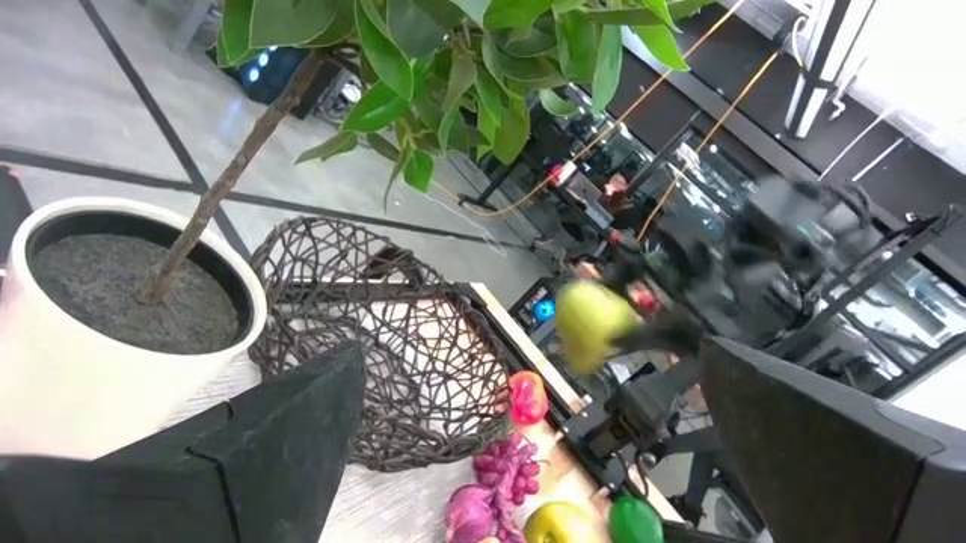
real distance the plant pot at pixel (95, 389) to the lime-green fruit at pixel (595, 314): 38 centimetres
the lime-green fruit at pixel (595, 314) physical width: 7 centimetres
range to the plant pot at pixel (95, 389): 26 centimetres
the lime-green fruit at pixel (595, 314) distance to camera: 47 centimetres
